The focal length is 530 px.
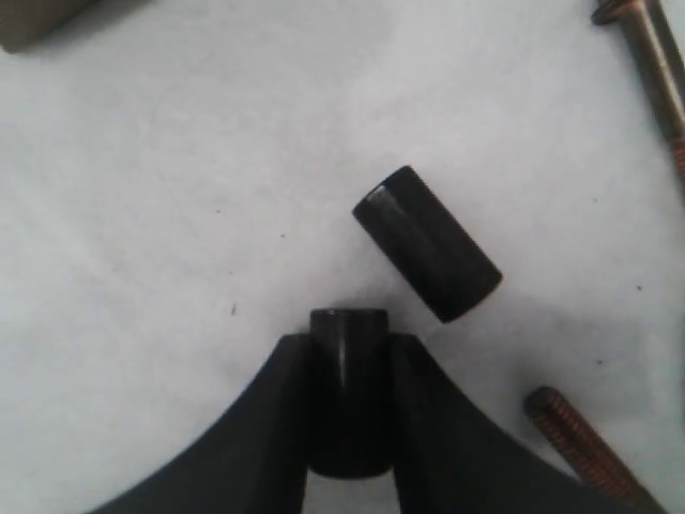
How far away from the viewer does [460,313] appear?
0.105 metres

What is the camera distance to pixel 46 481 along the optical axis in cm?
11.1

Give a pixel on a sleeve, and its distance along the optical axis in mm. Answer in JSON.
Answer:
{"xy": [347, 412], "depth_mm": 103}

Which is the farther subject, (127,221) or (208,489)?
(127,221)

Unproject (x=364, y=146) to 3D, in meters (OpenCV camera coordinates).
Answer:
(0.005, -0.020, 0.123)

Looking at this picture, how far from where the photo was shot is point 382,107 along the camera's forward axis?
0.124 meters

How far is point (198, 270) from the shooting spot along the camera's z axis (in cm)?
11.8

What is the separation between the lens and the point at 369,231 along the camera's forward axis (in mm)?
109

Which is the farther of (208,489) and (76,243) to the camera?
(76,243)

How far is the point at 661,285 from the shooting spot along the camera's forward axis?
0.120m

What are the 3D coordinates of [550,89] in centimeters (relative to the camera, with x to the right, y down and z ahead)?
(4.9, -3.4, 12.6)

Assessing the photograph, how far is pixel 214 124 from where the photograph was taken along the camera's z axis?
123 mm

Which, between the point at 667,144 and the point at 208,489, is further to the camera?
the point at 667,144

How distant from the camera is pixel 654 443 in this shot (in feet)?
0.379

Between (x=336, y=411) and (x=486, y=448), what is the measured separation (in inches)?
1.45

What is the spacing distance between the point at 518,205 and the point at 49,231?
0.345ft

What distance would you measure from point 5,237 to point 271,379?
7.0 centimetres

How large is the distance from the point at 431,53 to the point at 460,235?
4.7cm
